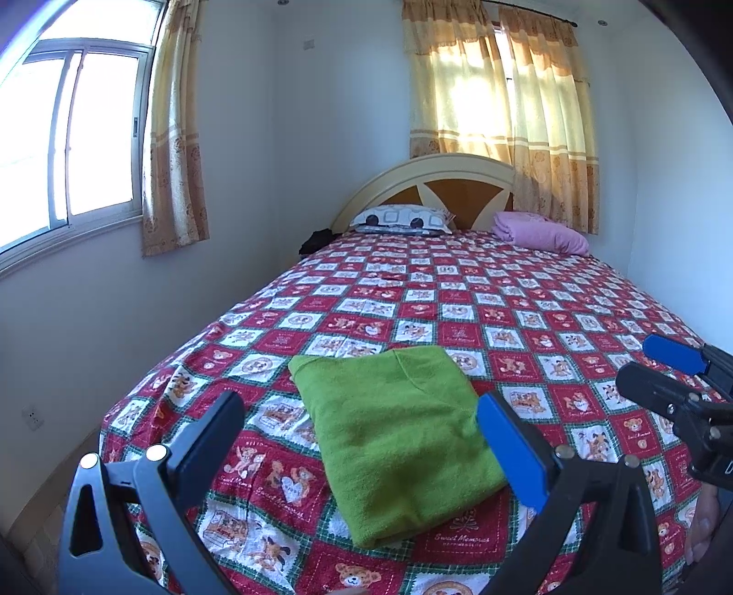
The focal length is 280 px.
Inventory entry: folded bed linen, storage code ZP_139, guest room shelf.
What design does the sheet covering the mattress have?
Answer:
It has a red and white checked design with teddy bears in the squares.
i need the depth for pixel x=243, y=383
Measure in cm. Format: JSON
Answer:
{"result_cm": 39.9}
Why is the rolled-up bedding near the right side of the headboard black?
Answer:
It's pink, not black.
Report the depth value at pixel x=260, y=207. Measure in cm. Format: JSON
Answer:
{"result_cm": 183.0}
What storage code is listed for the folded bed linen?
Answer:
The storage code listed is ZP_139.
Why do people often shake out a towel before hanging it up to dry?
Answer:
Shaking it out loosens wrinkles and fluffs the fibers so it dries softer.
Is the spot at x=401, y=219 or the pink pillow at x=541, y=233 the nearer one? Format: JSON
Answer:
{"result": "pink pillow"}
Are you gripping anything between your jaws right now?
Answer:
No, nothing is clearly gripped.
